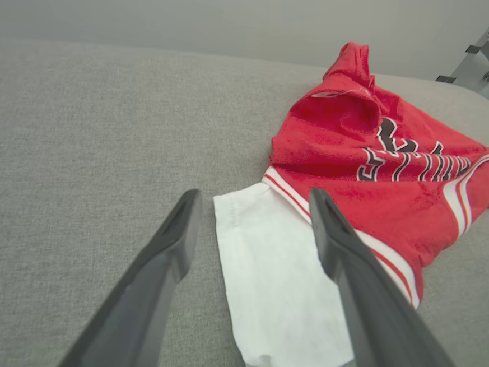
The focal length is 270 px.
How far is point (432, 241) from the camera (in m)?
0.198
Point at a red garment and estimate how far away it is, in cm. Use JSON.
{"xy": [413, 179], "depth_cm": 26.6}
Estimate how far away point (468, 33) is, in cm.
65.4
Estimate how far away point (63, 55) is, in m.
0.310
